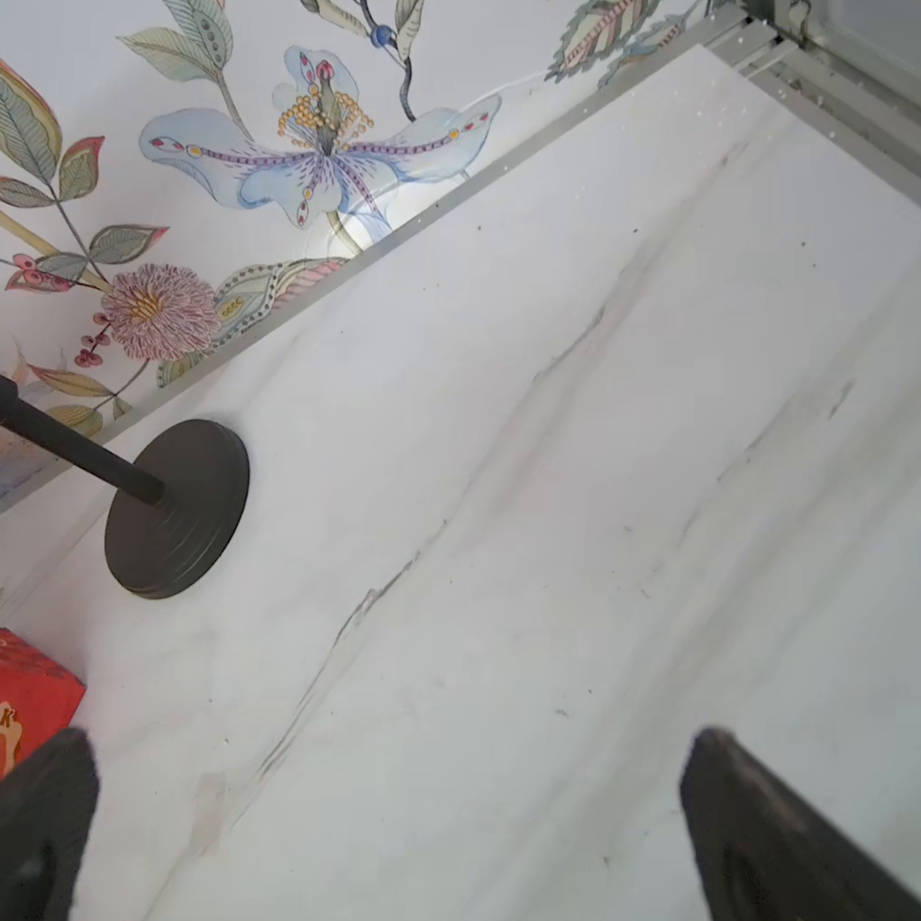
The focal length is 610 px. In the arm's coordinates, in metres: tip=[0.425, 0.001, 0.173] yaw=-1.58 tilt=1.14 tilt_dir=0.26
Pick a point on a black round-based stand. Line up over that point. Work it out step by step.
Black round-based stand: at (168, 539)
Where the gripper would land: (610, 813)
Gap right in the image ≈ -0.232 m
Gap up in the image ≈ 0.144 m
Image right, in the arm's axes = (cos(yaw), sin(yaw)) = (cos(-1.58), sin(-1.58)) = (-0.009, -1.000)
Image up, in the arm's axes = (-sin(yaw), cos(yaw)) = (1.000, -0.009)
Move = gap right × image right + gap up × image up = -0.232 × (-0.009, -1.000) + 0.144 × (1.000, -0.009) = (0.146, 0.231) m
Goal = tip + move = (0.425, 0.001) + (0.146, 0.231) = (0.571, 0.232) m
Length of the move = √(0.146² + 0.231²) = 0.273 m
Already lined up (within 0.02 m)? 0.273 ≥ 0.02, so no
